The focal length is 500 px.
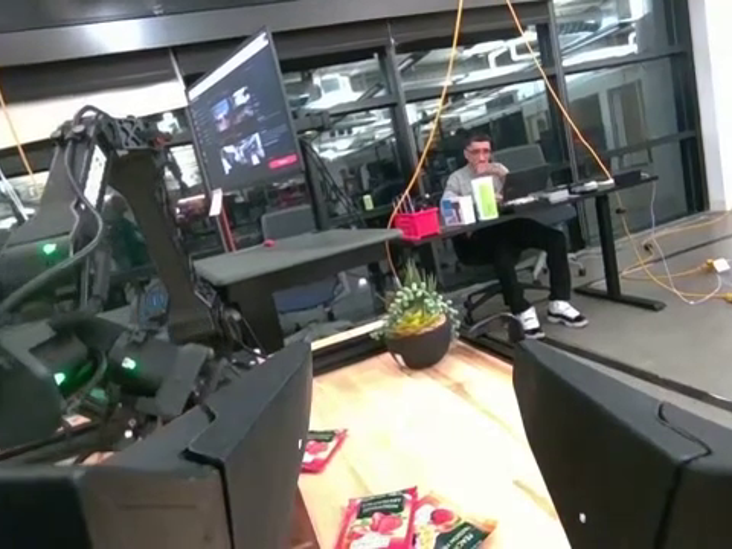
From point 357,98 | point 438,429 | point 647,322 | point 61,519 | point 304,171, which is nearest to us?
point 61,519

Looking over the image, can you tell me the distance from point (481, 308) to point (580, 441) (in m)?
3.701

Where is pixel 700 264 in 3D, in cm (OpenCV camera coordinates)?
(244.0, -7.2, 352.6)

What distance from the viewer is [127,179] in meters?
0.574

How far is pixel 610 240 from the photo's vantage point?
123.92 inches

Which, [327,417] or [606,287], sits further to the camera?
[606,287]

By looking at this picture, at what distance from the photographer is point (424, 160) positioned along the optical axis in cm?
404.8

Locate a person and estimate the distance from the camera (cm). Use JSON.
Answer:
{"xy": [522, 240], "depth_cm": 309.3}

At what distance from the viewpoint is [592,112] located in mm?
4512

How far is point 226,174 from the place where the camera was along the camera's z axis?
137.5cm

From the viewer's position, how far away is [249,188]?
129.9cm

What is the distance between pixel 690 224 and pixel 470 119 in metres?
2.407

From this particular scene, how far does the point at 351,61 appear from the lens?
12.841 feet

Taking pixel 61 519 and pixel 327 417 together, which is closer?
pixel 61 519

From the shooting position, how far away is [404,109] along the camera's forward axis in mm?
3960

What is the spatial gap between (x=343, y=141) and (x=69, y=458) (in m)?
3.547

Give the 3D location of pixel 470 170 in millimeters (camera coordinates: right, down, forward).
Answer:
(583, -581, 2742)

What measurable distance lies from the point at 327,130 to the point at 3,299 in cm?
373.0
